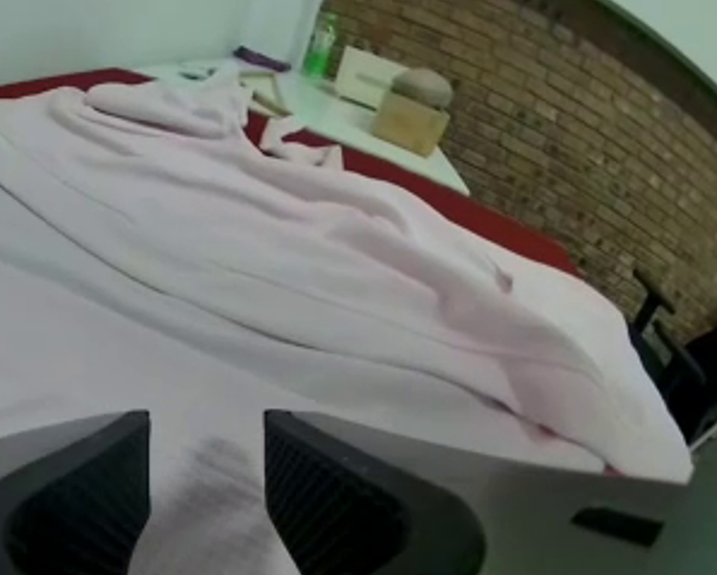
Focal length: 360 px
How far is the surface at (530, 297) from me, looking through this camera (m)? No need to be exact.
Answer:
0.34 metres
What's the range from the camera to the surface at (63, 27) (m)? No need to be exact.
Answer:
0.30 metres
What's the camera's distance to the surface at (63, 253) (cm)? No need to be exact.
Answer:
13 centimetres
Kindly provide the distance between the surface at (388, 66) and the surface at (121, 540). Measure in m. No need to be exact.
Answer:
0.94 metres
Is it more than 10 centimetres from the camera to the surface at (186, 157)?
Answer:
yes
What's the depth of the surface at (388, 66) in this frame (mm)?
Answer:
797 millimetres
